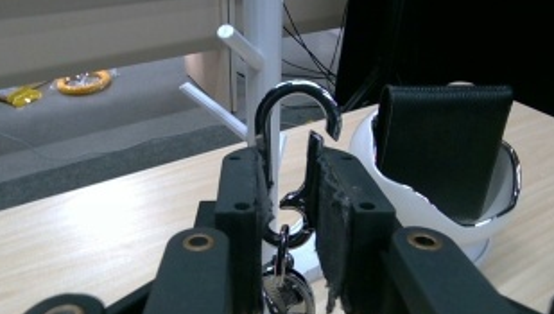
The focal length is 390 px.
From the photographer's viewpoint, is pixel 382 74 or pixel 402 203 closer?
pixel 402 203

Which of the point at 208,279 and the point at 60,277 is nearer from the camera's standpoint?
the point at 208,279

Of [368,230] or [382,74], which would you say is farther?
[382,74]

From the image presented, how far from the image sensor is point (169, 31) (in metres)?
1.601

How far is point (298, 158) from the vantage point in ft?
1.539

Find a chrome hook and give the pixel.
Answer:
(264, 119)

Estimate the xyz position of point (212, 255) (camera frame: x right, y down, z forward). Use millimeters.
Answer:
(-11, 17, 66)

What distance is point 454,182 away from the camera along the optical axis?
0.321 meters

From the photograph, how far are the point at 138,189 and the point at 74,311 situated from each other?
0.373 m

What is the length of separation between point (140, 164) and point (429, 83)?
44.98 inches

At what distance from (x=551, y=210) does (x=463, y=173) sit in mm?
167

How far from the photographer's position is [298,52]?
225.7 cm

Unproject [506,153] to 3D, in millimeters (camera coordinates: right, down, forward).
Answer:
(187, -3, 327)

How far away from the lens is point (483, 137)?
30.7 cm

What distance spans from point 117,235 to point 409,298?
1.107 feet

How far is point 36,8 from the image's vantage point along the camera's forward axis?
1278 mm

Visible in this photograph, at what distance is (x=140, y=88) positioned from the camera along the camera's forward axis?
6.886ft

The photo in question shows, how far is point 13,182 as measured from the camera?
54.77 inches
